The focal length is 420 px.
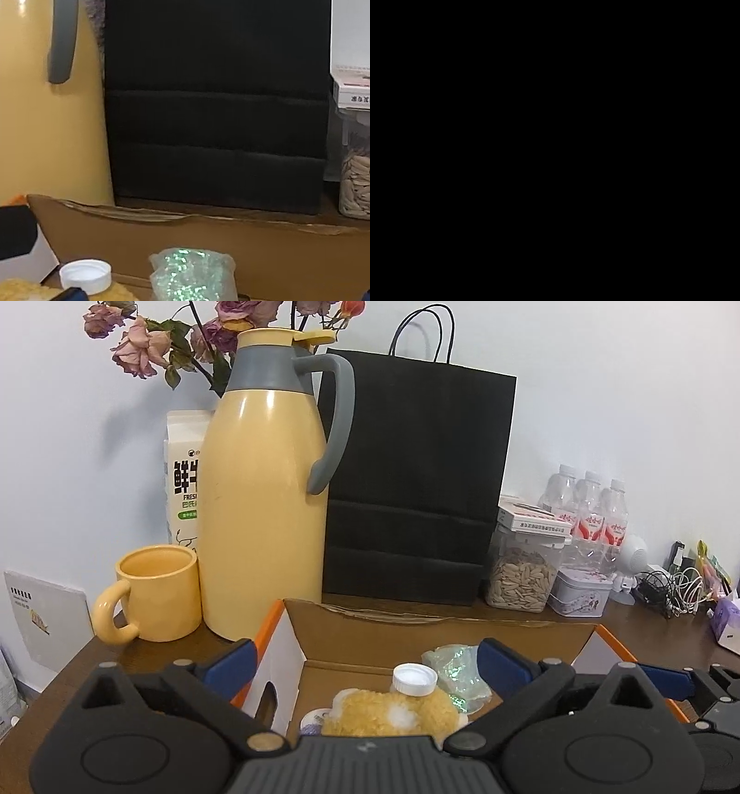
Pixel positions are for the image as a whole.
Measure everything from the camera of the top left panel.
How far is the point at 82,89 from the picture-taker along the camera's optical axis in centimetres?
37.2

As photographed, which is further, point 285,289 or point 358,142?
point 358,142

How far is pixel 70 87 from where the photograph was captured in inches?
14.12

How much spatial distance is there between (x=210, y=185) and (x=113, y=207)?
17.5 centimetres

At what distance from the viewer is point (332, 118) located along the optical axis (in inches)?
16.66

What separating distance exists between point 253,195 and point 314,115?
0.111 metres

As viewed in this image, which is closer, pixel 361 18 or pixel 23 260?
pixel 23 260

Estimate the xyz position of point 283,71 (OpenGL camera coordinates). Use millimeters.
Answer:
(99, 82, -410)

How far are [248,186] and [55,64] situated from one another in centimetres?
24.4

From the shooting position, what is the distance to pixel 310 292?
0.915 feet

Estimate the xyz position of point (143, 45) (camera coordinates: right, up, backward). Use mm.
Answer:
(-48, 118, -458)

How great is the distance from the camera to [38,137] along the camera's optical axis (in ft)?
1.169

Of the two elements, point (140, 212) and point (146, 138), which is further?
point (146, 138)

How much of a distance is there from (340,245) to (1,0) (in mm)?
348

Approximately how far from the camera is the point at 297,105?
1.357ft

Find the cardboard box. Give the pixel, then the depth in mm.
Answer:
(337, 255), 263 mm

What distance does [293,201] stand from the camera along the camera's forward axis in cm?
44.0

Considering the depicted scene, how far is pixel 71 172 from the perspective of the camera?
37.8cm
